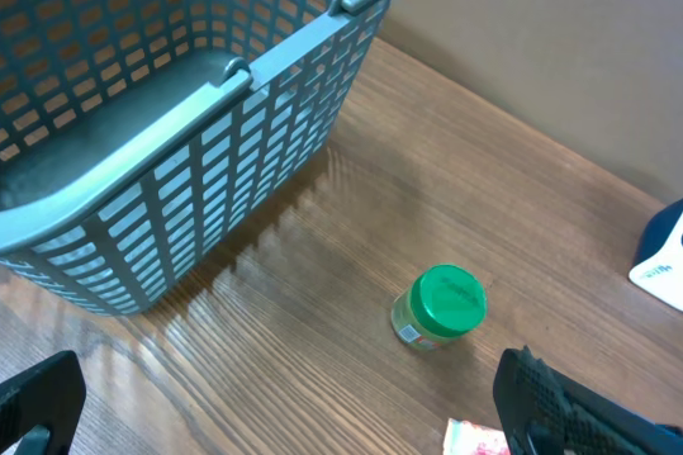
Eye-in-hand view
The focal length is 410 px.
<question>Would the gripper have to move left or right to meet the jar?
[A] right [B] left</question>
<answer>A</answer>
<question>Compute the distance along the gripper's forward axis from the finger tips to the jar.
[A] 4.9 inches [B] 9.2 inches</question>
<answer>B</answer>
